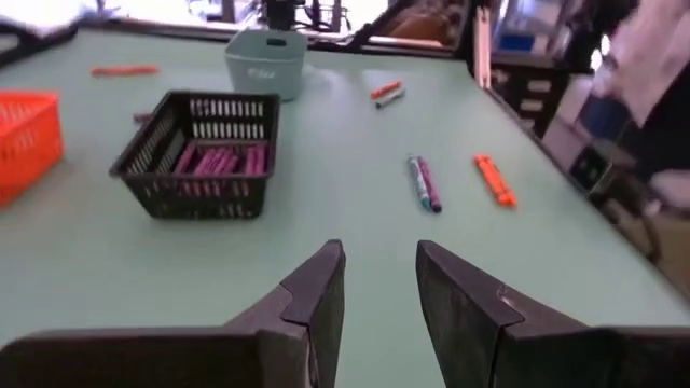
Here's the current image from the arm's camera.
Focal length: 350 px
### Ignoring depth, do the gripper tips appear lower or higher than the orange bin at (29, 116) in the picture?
Lower.

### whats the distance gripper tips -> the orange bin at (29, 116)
Approximately 34.2 centimetres.

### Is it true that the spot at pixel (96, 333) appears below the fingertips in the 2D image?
Yes.

